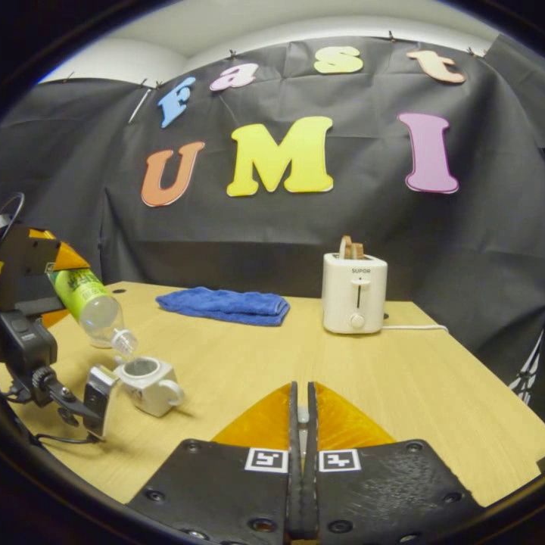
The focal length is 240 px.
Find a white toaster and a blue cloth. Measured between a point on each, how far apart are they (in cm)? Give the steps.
White toaster: at (353, 278), depth ≈ 45.5 cm
Blue cloth: at (255, 309), depth ≈ 55.6 cm
Gap in the image plane ≈ 22.5 cm
Depth gap = 55.6 − 45.5 = 10.1 cm
Total distance = √(gap in the image plane² + depth gap²) = √(22.5² + 10.1²) = 24.7 cm
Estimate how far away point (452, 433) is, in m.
0.169
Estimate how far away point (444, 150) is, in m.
0.507
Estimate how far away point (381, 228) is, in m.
0.640
